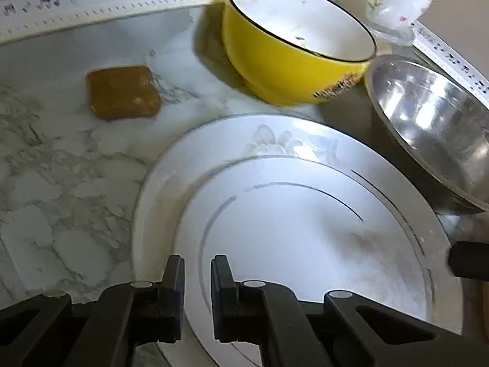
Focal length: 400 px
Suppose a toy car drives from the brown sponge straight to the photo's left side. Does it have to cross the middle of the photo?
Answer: no
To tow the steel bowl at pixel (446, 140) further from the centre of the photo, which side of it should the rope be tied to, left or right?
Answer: right
